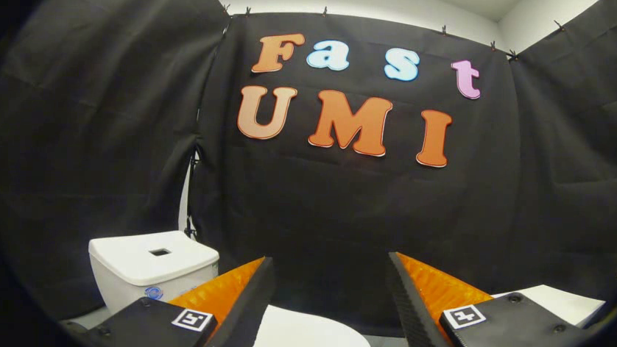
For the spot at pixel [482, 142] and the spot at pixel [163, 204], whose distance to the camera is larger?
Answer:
the spot at pixel [163, 204]
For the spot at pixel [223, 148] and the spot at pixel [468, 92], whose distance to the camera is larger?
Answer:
the spot at pixel [223, 148]
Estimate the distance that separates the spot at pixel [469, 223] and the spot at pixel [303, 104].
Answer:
around 106.3 centimetres
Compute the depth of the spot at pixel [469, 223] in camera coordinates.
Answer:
around 94.8 centimetres
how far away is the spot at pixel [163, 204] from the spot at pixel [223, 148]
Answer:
around 50.1 centimetres
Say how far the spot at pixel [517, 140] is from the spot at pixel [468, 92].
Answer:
around 40.2 centimetres
